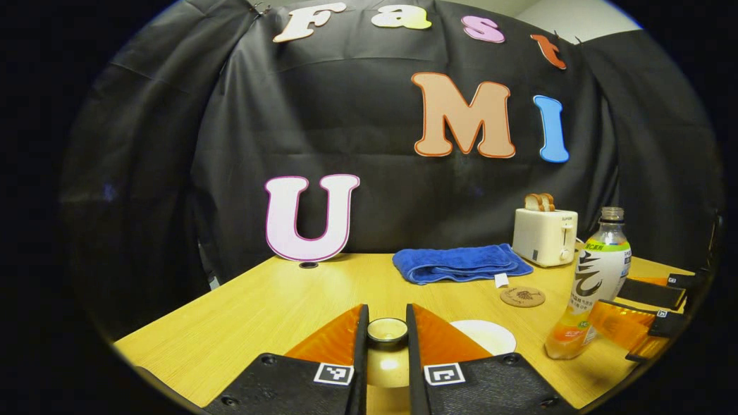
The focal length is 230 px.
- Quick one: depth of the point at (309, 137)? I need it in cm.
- 66.9 centimeters
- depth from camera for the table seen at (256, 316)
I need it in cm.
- 28.2 centimeters
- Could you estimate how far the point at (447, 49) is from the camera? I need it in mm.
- 594 millimeters
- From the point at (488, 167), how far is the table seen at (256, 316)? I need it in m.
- 0.732 meters
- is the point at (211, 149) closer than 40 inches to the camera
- Yep
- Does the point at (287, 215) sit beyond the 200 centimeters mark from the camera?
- Nope
